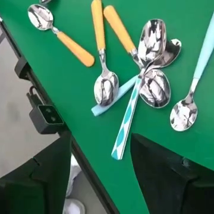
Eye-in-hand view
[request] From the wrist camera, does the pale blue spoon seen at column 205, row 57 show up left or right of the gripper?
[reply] right
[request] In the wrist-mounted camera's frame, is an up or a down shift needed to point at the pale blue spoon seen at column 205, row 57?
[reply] up
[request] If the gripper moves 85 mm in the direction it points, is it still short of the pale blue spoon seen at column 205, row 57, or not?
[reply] Yes.
